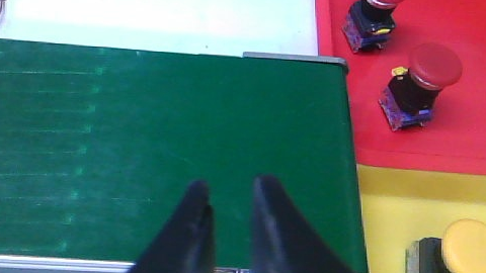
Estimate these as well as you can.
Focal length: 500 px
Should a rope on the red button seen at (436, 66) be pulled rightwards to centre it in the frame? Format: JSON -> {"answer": "no"}
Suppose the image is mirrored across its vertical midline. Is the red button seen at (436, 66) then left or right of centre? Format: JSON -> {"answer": "left"}
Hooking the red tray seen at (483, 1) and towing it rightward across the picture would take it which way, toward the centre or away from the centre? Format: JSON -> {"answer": "away from the centre"}
